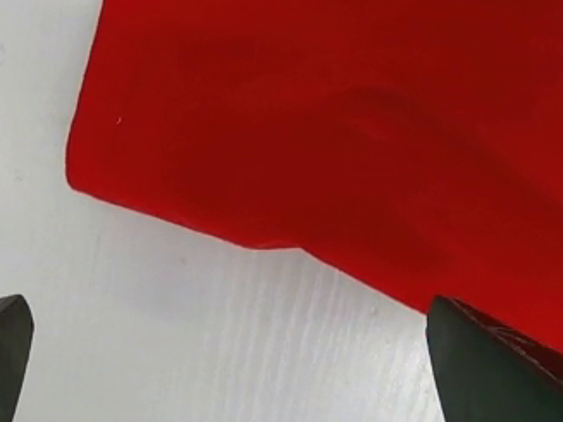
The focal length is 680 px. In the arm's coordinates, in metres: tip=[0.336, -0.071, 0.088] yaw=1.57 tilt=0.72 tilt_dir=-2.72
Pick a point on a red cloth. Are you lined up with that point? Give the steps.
Red cloth: pixel (457, 52)
Going straight down, the gripper lands at: (304, 237)
Offset right in the image ~ 0.043 m
Offset up in the image ~ 0.056 m
Image right, in the arm's axes = (cos(yaw), sin(yaw)) = (cos(1.57), sin(1.57)) = (0.001, 1.000)
Image up, in the arm's axes = (-sin(yaw), cos(yaw)) = (-1.000, 0.001)
Move = offset right * image right + offset up * image up = 0.043 * (0.001, 1.000) + 0.056 * (-1.000, 0.001) = (-0.056, 0.043) m
New position = tip + move = (0.336, -0.071) + (-0.056, 0.043) = (0.280, -0.028) m
Length of the move = sqrt((-0.056)**2 + 0.043**2) = 0.071 m
Lined up (within 0.02 m)? 0.071 >= 0.02, so no
